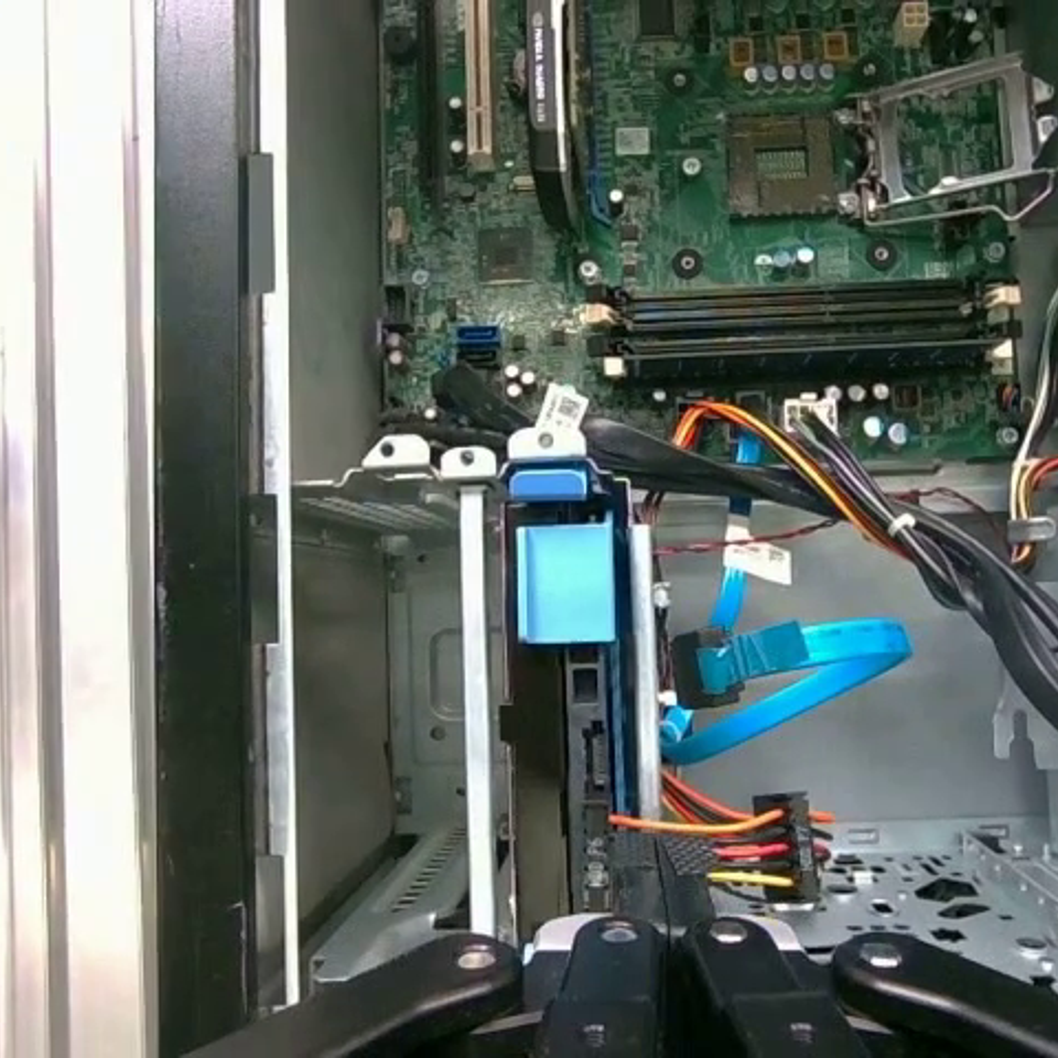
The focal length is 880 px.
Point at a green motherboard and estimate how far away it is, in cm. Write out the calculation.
Position in the image: (717, 153)
Opposite edges: (386, 232), (1006, 232)
Span in pixels = 1006 − 386 = 620 px
Actual span ≈ 24.0 cm
Distance = focal length × actual span / span in pixels = 880 × 24.0 / 620 = 34.1 cm
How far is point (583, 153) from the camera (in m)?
0.302
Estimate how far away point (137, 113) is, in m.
0.376
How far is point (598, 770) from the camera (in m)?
0.197
